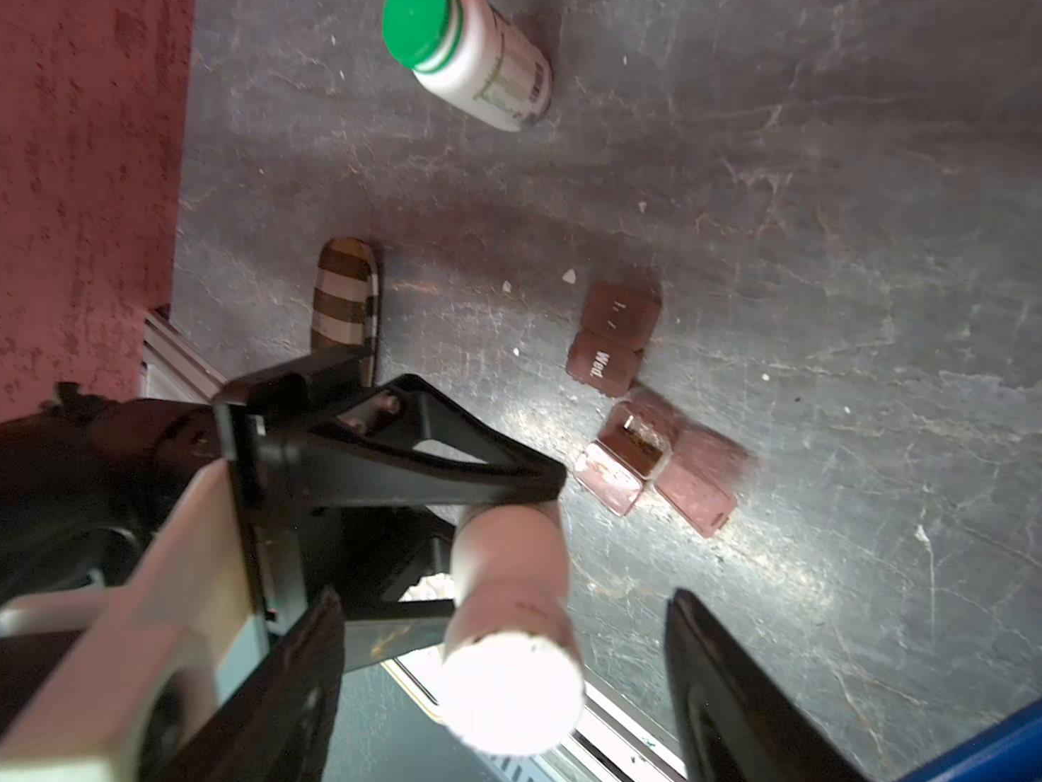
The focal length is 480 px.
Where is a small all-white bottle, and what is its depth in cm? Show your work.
Position in the image: (479, 65)
Edges: (429, 89), (499, 15)
Apparent size = sqrt((499 - 429)^2 + (89 - 15)^2) = 102 px
Real size: about 5.0 cm
Depth = focal length * real size / apparent size = 480 * 5.0 / 102 = 23.5 cm
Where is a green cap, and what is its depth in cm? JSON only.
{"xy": [417, 6], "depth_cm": 22.4}
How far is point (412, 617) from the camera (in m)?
0.15
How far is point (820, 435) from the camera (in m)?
0.25
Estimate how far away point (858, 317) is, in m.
0.23
